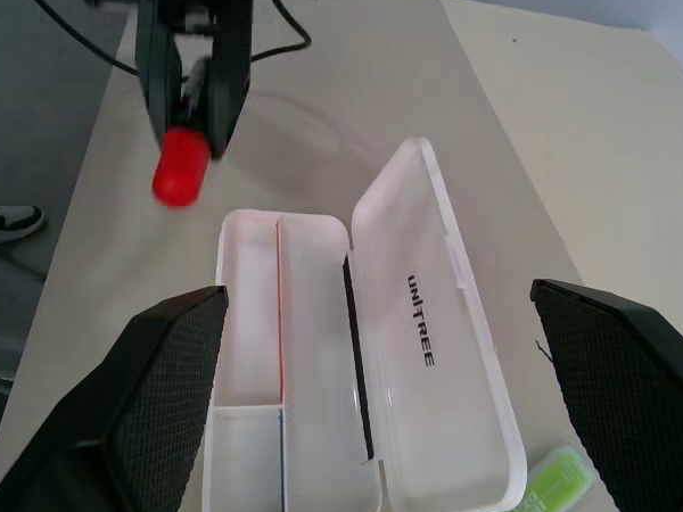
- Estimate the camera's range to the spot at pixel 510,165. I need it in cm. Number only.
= 40.3
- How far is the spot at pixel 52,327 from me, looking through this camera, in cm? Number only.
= 24.6
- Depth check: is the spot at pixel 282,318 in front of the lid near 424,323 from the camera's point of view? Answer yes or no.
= no
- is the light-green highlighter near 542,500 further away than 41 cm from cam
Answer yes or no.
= no
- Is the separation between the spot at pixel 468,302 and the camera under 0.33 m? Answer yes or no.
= yes
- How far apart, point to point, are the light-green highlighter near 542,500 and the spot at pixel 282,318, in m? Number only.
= 0.175
